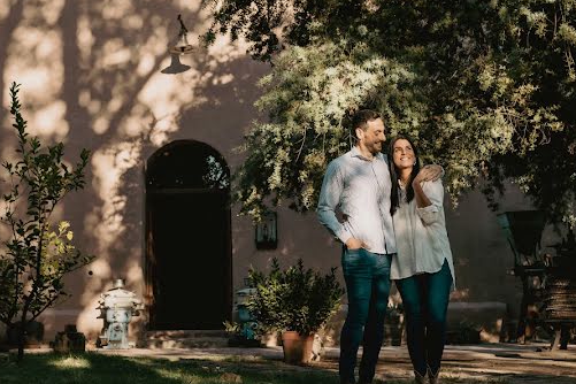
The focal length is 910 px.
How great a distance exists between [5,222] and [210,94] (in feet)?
13.9

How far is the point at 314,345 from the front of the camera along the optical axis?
35.9ft

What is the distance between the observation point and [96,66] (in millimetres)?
16335

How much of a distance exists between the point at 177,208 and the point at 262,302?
6.50 m

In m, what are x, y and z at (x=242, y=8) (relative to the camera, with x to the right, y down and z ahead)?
(-0.56, -2.23, 11.03)

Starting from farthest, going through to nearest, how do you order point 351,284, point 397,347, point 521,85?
point 397,347
point 521,85
point 351,284

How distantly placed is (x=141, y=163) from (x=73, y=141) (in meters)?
1.34

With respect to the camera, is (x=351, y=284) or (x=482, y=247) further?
(x=482, y=247)

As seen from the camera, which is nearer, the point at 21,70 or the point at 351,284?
the point at 351,284

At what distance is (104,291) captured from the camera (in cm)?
1561

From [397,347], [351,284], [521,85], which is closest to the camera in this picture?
[351,284]

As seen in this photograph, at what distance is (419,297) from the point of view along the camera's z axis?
20.9 feet

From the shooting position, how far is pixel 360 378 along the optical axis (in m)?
6.46

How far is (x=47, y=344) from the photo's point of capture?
50.2ft

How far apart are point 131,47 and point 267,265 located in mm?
4637

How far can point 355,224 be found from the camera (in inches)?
244

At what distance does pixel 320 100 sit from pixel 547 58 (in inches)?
98.4

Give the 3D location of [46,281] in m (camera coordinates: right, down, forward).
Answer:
(-2.81, 1.04, 10.47)

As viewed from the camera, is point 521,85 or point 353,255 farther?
point 521,85

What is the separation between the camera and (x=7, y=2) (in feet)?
54.1

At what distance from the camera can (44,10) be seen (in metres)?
16.5

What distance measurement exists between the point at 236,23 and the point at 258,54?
665mm

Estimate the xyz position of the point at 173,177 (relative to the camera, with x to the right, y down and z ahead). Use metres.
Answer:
(-2.12, -0.26, 16.69)
